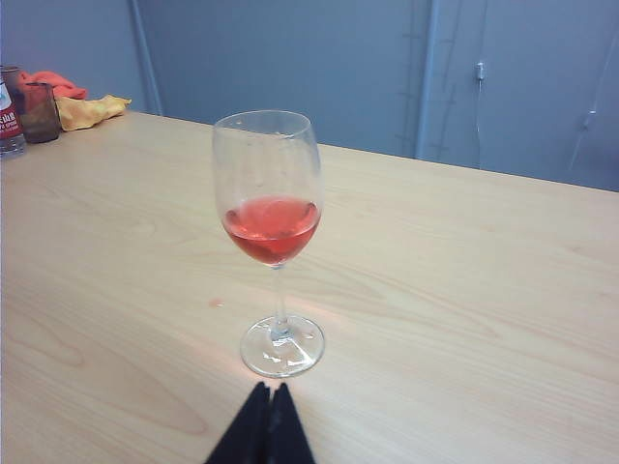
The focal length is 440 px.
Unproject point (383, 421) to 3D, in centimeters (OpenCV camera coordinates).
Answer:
(5.0, 14.0, 32.3)

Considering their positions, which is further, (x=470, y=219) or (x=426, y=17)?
(x=426, y=17)

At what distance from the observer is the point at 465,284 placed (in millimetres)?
458

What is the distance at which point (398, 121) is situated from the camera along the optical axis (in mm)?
1959

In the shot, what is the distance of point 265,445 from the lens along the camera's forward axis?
3.22 inches

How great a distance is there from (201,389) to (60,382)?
118 millimetres

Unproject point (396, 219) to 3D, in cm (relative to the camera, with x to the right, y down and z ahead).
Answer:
(10.7, -1.4, 57.8)

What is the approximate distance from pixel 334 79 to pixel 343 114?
162mm

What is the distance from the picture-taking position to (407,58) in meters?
1.815

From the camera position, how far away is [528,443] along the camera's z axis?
30.5cm

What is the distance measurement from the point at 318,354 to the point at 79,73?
7.601 feet

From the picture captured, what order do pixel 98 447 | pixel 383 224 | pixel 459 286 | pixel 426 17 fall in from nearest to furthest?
1. pixel 98 447
2. pixel 459 286
3. pixel 383 224
4. pixel 426 17

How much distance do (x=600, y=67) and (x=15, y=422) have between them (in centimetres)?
182.1

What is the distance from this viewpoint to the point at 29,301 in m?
0.453

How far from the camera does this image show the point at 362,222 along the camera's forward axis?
57.3cm

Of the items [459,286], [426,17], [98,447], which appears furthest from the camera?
[426,17]

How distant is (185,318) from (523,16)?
1652mm

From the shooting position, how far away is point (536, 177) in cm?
177.4

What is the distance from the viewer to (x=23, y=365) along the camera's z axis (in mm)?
378

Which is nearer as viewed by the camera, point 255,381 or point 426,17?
point 255,381

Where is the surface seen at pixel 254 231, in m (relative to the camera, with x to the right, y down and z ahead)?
(-0.040, 0.001, 0.290)

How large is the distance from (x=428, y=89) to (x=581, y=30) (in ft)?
1.830

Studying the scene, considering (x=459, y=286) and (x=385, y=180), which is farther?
(x=385, y=180)
